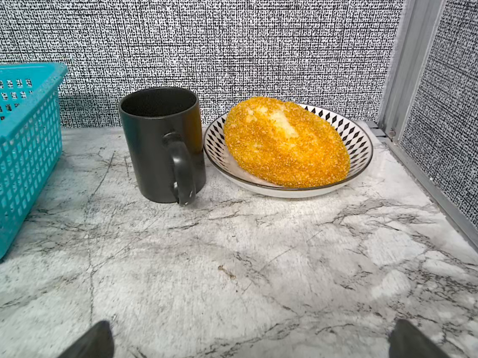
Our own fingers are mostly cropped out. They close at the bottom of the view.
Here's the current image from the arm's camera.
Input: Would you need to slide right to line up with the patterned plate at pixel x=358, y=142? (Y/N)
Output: Y
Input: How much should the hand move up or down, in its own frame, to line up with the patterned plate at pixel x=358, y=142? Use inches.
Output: 1.5 inches down
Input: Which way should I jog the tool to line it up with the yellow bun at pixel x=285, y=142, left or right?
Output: right
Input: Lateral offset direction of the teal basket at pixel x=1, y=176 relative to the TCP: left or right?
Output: left
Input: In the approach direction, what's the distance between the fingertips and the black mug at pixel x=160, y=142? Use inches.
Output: approx. 7.9 inches
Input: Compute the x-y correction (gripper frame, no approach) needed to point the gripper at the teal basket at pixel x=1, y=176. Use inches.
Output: 8.5 inches left, 0.8 inches down
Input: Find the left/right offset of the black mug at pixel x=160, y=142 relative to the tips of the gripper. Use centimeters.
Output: 9.3 centimeters left
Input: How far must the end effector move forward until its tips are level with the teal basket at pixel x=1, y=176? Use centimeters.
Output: approx. 15.3 centimeters
